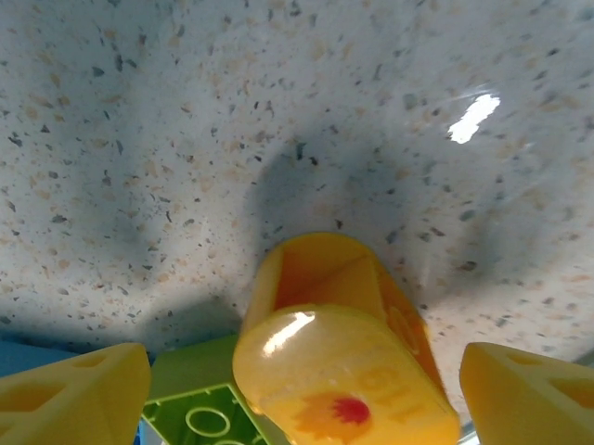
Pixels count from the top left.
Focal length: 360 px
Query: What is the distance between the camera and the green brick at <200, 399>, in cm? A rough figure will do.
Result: 10 cm.
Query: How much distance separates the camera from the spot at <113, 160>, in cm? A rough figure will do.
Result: 9 cm.
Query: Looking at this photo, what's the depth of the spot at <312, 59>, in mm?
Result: 79 mm.
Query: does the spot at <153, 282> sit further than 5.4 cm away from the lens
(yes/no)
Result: Yes.
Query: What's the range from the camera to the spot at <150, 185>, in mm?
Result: 95 mm.
